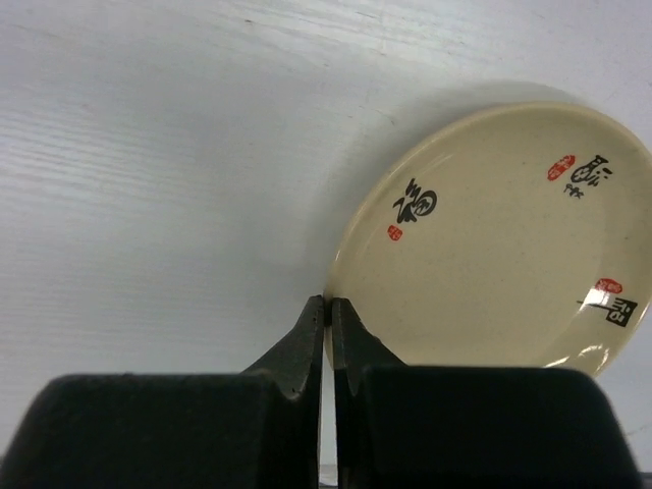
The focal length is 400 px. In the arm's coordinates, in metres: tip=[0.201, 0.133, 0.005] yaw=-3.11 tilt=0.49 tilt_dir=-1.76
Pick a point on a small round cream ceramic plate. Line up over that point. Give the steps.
Small round cream ceramic plate: pixel (499, 249)
Going straight down, the gripper lands at: (319, 282)
Gap right in the picture ≈ 0.077 m
Gap up in the picture ≈ 0.013 m
Picture right, in the arm's axes = (cos(yaw), sin(yaw)) = (cos(-3.11), sin(-3.11)) = (-1.000, -0.032)
Picture up, in the arm's axes = (-sin(yaw), cos(yaw)) = (0.032, -1.000)
Move = gap right × picture right + gap up × picture up = 0.077 × (-1.000, -0.032) + 0.013 × (0.032, -1.000) = (-0.077, -0.015) m
Target = tip + move = (0.201, 0.133) + (-0.077, -0.015) = (0.124, 0.118) m
Length of the move = √((-0.077)² + (-0.015)²) = 0.078 m
Already lined up (within 0.02 m)? 0.078 ≥ 0.02, so no
